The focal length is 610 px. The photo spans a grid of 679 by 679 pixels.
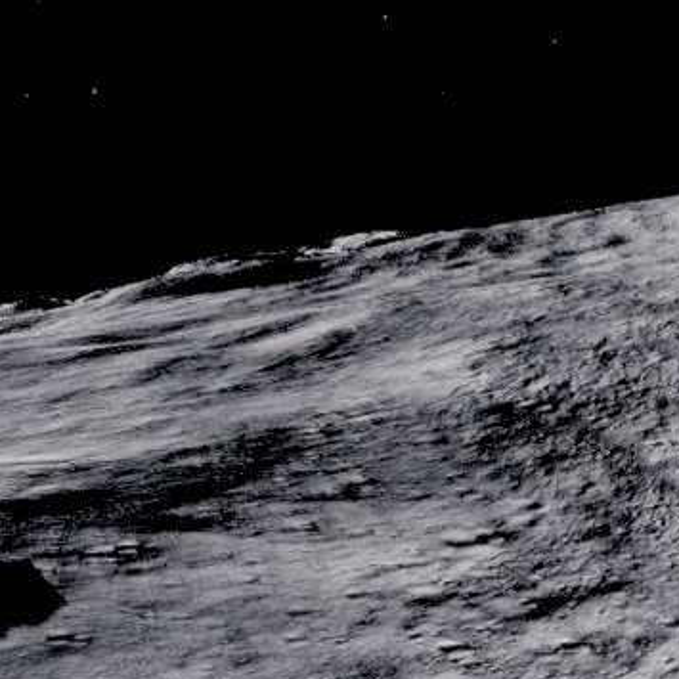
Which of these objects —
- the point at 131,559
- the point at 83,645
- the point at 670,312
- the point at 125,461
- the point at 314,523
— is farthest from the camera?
the point at 670,312

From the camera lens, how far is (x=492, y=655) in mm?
14112

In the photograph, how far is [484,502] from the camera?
2497 centimetres

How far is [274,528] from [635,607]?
1069 cm

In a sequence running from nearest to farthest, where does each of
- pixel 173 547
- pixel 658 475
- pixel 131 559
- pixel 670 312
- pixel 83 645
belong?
1. pixel 83 645
2. pixel 131 559
3. pixel 173 547
4. pixel 658 475
5. pixel 670 312

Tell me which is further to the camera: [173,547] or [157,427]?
[157,427]

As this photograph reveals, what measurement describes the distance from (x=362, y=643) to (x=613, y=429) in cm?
2210

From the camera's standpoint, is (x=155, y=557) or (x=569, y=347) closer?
(x=155, y=557)

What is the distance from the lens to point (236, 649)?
1340 cm

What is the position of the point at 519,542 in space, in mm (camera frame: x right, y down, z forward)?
(5513, 6497, 21254)

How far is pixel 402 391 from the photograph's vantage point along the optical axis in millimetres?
43867

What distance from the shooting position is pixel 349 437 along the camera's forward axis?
3366 cm

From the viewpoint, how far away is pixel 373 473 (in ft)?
91.7

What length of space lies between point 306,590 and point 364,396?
26304 millimetres

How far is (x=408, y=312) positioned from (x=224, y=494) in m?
56.3

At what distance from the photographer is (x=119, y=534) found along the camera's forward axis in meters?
19.8

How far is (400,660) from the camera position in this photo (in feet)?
44.5

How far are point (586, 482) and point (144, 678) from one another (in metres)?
19.7

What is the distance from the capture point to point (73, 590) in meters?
15.4

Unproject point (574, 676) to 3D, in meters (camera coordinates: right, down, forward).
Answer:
(4.48, 6.66, 13.45)

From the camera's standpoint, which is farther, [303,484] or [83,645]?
[303,484]

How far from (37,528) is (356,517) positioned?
11221mm

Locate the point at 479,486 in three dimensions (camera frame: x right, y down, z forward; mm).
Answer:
(5372, 5973, 26501)
